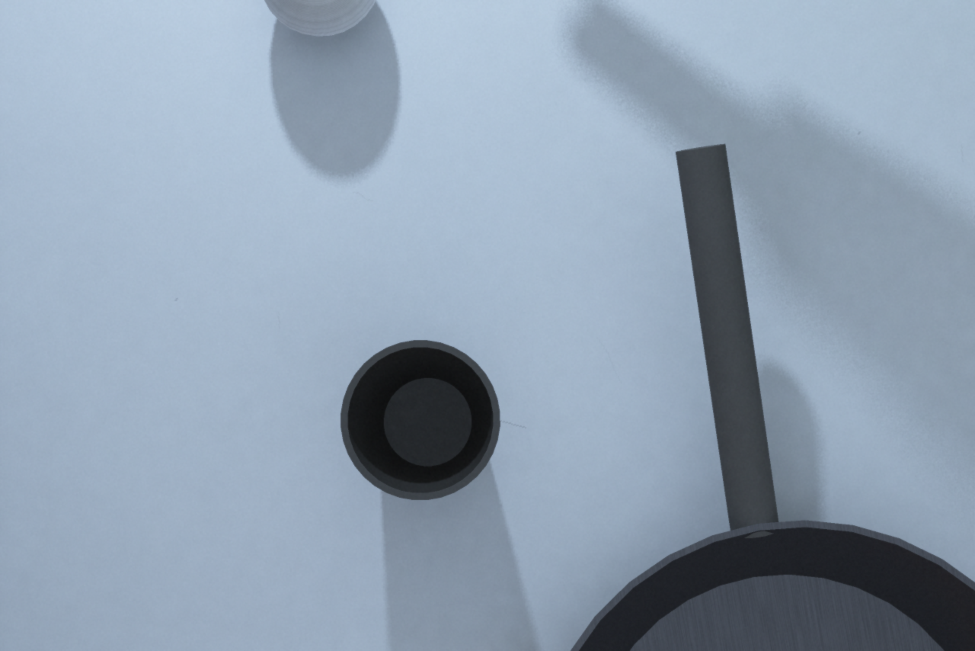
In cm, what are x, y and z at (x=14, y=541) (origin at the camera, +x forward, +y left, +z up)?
(76.3, 22.1, -10.1)

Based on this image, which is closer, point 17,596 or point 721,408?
point 721,408

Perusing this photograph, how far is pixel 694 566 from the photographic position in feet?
2.40

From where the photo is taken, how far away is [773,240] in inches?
30.40

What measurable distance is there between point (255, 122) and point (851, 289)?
0.29 meters

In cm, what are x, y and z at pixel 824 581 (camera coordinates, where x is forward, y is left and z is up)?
(75.7, -15.6, -11.8)

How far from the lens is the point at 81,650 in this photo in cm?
76.0

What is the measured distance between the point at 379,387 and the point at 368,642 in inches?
4.87

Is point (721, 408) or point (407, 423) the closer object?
point (721, 408)

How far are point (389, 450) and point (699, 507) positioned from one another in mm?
147

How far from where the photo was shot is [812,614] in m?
0.76

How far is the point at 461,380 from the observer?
0.73m

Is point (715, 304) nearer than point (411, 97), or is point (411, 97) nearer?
point (715, 304)

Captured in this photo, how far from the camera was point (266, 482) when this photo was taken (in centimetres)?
76.5

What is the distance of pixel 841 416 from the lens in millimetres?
766

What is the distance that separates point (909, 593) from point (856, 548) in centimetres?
3.8

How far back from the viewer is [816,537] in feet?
2.38
